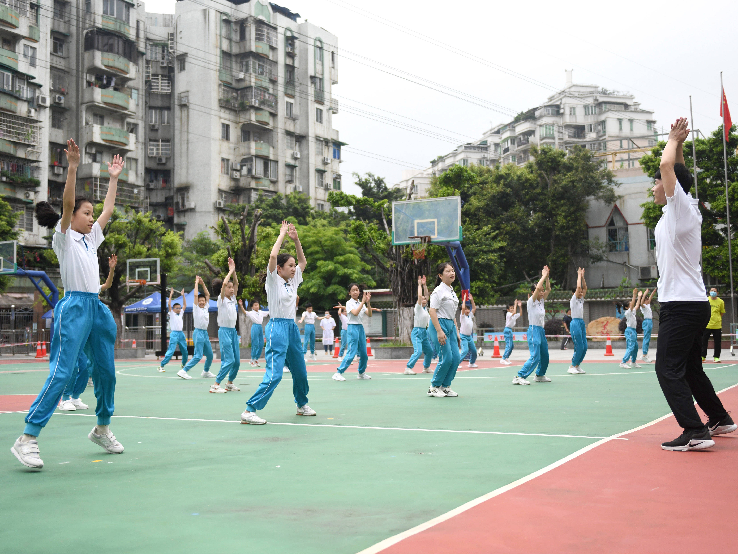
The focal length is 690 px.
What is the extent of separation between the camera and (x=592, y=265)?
47.4 m

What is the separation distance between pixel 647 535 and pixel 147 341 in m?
38.1

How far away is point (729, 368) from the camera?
16181mm

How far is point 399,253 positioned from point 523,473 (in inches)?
906

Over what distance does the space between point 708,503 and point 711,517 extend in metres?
0.31

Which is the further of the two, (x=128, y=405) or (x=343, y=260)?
(x=343, y=260)

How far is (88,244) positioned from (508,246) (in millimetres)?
40299

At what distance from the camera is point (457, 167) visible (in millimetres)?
29479

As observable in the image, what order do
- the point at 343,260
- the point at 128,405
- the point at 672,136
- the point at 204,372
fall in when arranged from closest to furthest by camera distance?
1. the point at 672,136
2. the point at 128,405
3. the point at 204,372
4. the point at 343,260

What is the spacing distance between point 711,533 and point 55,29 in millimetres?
53452

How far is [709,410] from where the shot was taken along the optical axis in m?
6.23

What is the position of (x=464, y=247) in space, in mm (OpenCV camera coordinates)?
(5054, -1548, 36964)

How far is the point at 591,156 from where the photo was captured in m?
44.8

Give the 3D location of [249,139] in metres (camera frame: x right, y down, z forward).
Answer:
(-9.81, -11.27, 56.65)

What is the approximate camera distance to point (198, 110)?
53.3 metres

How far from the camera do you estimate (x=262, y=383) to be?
7657mm

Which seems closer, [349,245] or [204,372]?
[204,372]

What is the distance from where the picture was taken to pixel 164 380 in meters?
15.6

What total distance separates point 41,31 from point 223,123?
14329 millimetres

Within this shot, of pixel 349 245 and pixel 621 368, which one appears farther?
pixel 349 245

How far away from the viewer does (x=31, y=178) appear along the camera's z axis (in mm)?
41577

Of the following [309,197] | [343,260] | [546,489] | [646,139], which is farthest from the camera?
[646,139]

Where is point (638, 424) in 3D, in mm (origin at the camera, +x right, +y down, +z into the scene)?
(2748, 1505, 7183)
